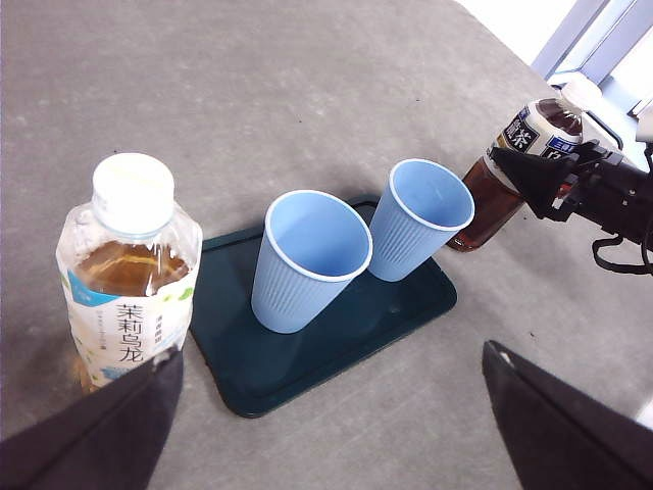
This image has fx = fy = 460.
> Does the bottle at pixel (130, 245) lie on the left-hand or right-hand side of the gripper? Reply in plain English.
I'm going with left.
> What is the distance that the fingertips are from the tray at pixel (261, 368)? Reply in plain English.
27.1 centimeters from the fingertips.
> How far is the bottle at pixel (130, 245) beyond where the jaws currently end, along the gripper axis? Reply in plain English.
8.1 centimeters more.
